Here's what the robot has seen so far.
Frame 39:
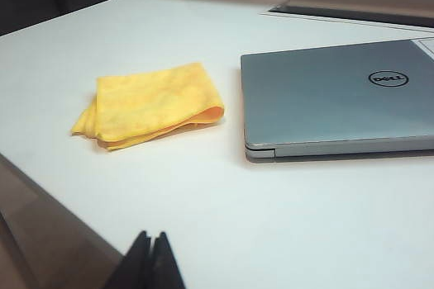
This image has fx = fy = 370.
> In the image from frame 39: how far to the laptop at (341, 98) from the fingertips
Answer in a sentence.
Distance is 34.8 cm.
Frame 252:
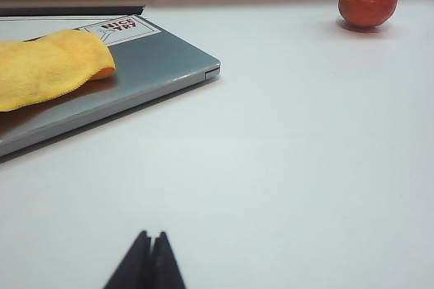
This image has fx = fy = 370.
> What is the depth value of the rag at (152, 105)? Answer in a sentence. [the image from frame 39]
It's 45.5 cm away.
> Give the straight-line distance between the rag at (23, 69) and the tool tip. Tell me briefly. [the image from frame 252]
Approximately 32.2 cm.
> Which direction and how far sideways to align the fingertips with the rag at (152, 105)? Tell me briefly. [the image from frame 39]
Probably 4.2 cm left.
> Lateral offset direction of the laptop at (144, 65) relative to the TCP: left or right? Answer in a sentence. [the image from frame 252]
I'd say left.
